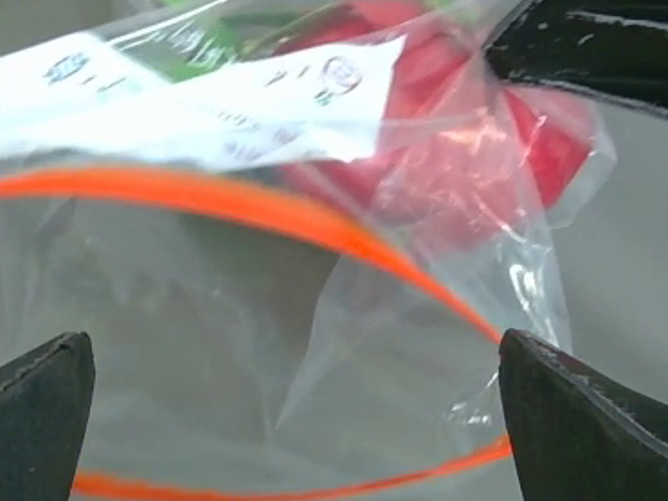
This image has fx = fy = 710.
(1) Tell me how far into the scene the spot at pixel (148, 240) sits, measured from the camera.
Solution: 0.286 m.
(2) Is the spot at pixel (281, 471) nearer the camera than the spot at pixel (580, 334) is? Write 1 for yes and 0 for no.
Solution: 1
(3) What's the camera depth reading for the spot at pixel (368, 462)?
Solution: 0.282 m.
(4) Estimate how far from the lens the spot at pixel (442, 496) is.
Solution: 0.287 m.
